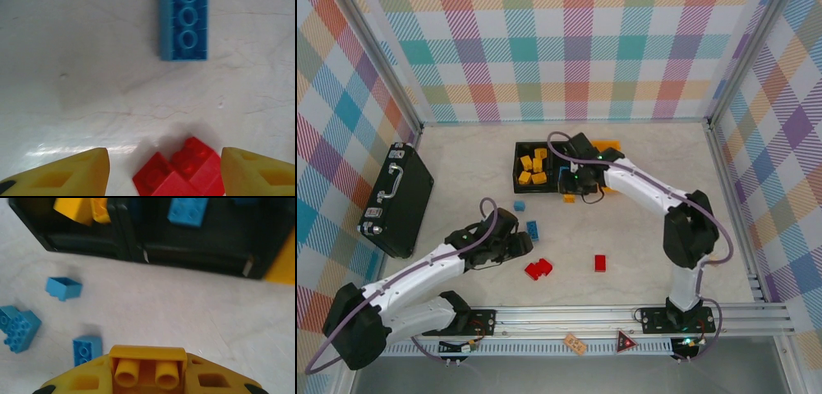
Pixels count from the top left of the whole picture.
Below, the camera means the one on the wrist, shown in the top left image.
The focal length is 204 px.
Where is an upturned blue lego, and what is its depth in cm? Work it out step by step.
Position in the image: (184, 14)
Endpoints: (158, 13), (207, 13)
Apparent size = 207 - 158 = 49 px
Real size ≈ 3.6 cm
Depth = focal length * real size / apparent size = 204 * 3.6 / 49 = 15.0 cm
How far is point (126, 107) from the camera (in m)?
0.157
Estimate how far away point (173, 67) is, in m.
0.169
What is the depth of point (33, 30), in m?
0.127
